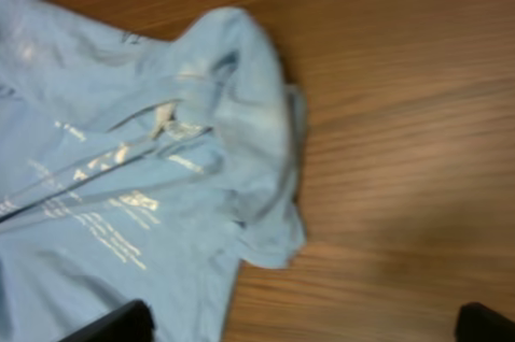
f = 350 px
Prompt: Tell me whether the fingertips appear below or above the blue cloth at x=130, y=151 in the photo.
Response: below

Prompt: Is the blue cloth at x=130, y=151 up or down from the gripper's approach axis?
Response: down

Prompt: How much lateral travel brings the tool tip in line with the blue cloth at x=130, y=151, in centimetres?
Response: left by 17.8 centimetres

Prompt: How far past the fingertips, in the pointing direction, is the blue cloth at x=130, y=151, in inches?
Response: 10.5 inches

